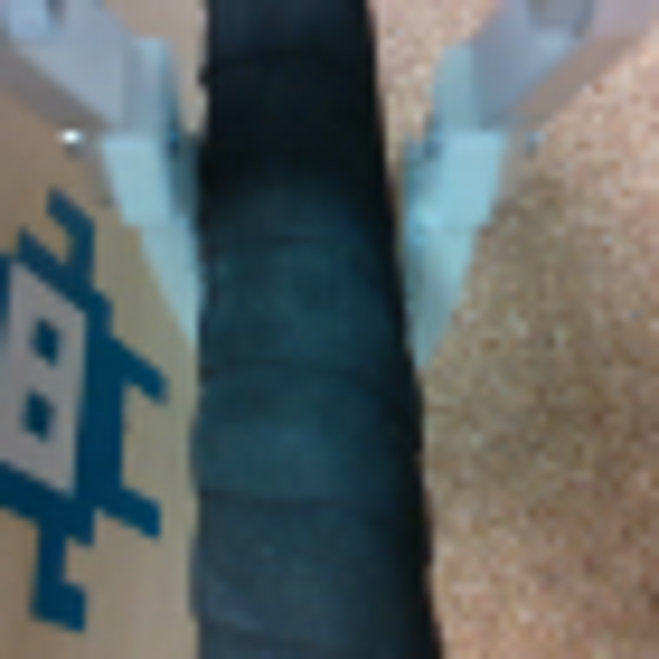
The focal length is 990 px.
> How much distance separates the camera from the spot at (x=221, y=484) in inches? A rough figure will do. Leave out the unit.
5
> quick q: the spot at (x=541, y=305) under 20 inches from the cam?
Yep
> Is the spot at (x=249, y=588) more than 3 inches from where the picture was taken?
Yep
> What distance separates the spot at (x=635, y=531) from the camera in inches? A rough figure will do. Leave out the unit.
10
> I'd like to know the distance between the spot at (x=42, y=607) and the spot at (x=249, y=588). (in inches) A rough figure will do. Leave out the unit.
3
